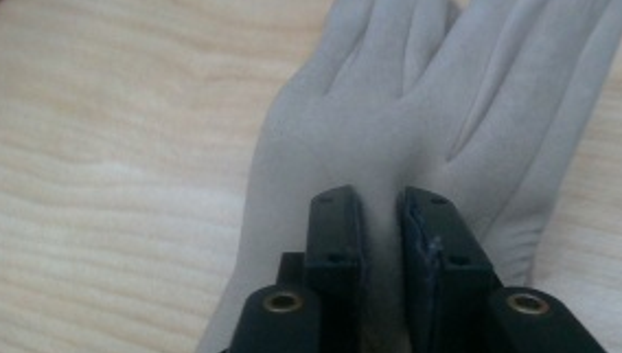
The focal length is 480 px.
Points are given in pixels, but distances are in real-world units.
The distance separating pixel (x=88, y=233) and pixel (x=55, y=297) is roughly 2.3 cm.
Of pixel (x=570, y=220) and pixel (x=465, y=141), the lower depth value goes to pixel (x=465, y=141).
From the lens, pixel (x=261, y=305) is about 6.8 cm away.
